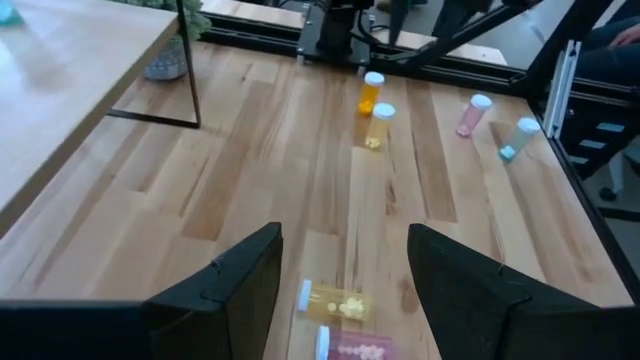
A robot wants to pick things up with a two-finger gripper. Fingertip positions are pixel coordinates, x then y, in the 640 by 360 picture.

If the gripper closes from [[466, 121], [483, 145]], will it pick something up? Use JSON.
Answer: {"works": false, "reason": "finger_hits_object"}

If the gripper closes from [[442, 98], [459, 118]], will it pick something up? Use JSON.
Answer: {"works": false, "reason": "finger_hits_object"}

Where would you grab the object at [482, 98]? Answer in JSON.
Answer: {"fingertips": [[457, 110], [487, 124]]}

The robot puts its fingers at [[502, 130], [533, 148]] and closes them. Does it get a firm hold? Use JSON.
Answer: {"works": true}

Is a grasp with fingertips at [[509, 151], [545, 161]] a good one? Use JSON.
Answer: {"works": false, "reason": "misses"}

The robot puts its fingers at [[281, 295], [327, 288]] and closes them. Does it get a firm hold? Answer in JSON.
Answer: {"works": true}

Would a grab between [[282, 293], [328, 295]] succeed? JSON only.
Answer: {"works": true}

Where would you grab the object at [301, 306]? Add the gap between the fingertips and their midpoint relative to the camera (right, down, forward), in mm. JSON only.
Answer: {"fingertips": [[282, 288], [329, 301]], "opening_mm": 45, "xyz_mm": [-15, 105, 301]}

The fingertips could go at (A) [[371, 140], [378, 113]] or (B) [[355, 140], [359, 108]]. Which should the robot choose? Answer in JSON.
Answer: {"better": "A", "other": "slips"}

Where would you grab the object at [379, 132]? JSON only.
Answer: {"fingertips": [[361, 122], [395, 131]]}

